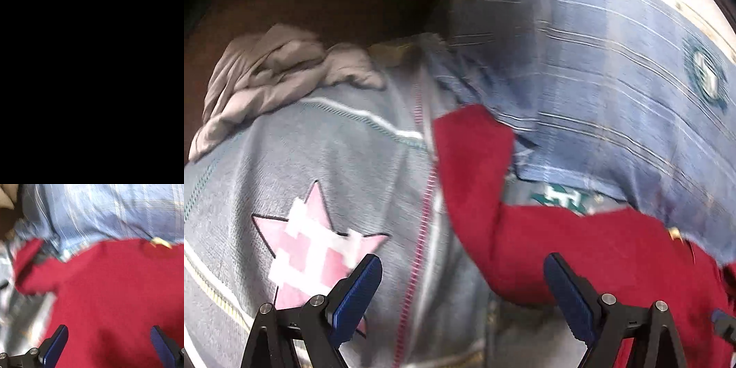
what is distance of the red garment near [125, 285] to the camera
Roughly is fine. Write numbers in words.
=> One hundred seventy-eight millimetres
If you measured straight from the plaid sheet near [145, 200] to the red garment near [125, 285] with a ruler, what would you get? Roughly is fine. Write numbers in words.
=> Two hundred five millimetres
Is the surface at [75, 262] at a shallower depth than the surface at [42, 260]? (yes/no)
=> Yes
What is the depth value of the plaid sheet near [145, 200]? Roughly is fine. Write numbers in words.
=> Two hundred twenty-two millimetres
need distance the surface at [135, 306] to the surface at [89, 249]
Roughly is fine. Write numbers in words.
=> One hundred ninety-one millimetres
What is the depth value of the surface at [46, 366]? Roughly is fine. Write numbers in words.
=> Sixty millimetres
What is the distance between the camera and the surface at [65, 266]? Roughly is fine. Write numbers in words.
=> Two hundred seventy-four millimetres
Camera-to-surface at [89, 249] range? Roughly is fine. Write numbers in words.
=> Two hundred ninety-seven millimetres
